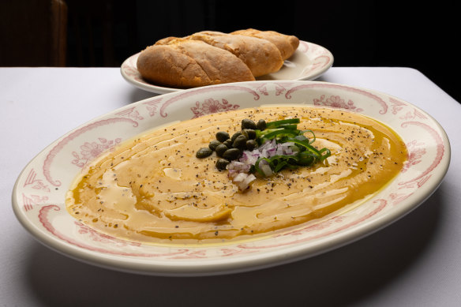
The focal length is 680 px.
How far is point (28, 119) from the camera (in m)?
0.600
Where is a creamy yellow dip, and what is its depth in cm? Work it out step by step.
Position in the image: (211, 198)
Edges: (66, 203), (405, 153)
Size in pixels = √((405 - 66)² + (203 - 153)²) = 343 px
Actual size ≈ 22.0 cm
Distance = focal length · actual size / size in pixels = 680 · 22.0 / 343 = 43.6 cm
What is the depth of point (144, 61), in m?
0.651
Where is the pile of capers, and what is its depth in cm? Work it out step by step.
Position in the image: (233, 143)
Edges: (199, 158), (265, 124)
Size in pixels = √((265 - 199)² + (158 - 124)²) = 74 px
Actual size ≈ 5.2 cm
Distance = focal length · actual size / size in pixels = 680 · 5.2 / 74 = 47.8 cm
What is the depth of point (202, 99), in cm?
56.0
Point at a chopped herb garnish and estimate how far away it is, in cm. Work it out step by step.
Position in the image: (264, 150)
Edges: (198, 156), (327, 148)
Size in pixels = √((327 - 198)² + (156 - 148)²) = 129 px
Actual size ≈ 8.8 cm
Distance = focal length · actual size / size in pixels = 680 · 8.8 / 129 = 46.4 cm
